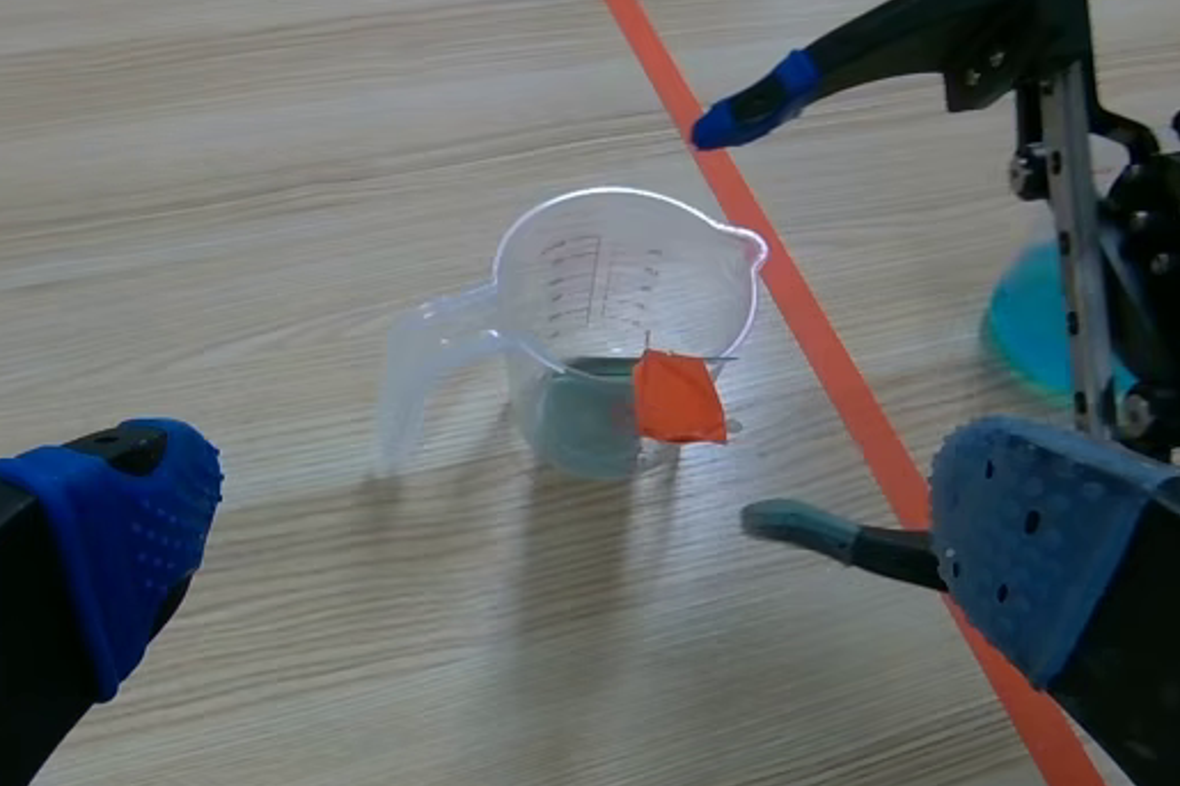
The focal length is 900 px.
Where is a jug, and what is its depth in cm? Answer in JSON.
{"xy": [626, 326], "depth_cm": 39.3}
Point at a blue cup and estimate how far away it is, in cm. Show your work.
Location: (1029, 321)
Edge pixels: (1021, 256), (1030, 384)
Span in the image = √((1030 - 1021)² + (384 - 256)²) = 128 px
Physical span ≈ 5.9 cm
Depth = focal length · physical span / span in the image = 900 · 5.9 / 128 = 41.5 cm
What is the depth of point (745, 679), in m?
0.33
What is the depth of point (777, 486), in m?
0.38
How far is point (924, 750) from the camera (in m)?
0.32
